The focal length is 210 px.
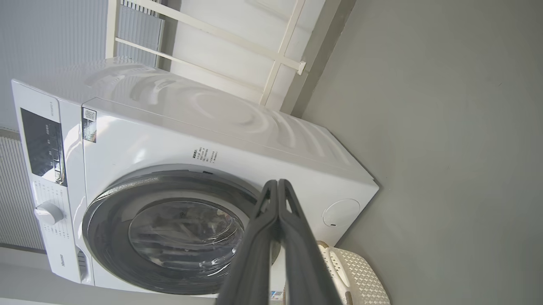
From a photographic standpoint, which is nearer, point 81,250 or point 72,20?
point 81,250

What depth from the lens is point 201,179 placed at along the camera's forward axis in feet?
1.275

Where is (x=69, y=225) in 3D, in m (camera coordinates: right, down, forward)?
(-0.420, 0.154, 0.419)

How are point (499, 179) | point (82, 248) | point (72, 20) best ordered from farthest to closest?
point (72, 20), point (82, 248), point (499, 179)

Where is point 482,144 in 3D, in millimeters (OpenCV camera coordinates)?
(383, -14, 361)

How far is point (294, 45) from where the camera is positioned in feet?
3.685

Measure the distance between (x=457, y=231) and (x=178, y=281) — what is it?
2.151 ft

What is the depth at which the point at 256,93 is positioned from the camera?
1.157 m

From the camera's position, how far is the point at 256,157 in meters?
0.424

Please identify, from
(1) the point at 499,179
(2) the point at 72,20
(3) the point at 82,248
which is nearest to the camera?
(1) the point at 499,179

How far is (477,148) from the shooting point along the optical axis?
1.208 feet

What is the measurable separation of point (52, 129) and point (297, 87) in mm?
1008

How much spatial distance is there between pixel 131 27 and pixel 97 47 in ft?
0.576

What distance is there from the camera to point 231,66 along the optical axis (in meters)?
1.082

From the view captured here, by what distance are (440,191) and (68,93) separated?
0.697 meters

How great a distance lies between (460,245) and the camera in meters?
0.349

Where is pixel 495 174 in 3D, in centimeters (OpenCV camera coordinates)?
(37.8, 3.7, 33.3)

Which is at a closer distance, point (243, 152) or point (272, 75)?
point (243, 152)

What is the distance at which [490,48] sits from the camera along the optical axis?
37.6cm

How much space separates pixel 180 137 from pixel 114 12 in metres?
0.754

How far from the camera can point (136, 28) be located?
0.868 m

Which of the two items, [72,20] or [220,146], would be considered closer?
[220,146]

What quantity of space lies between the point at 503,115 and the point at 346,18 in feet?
2.878
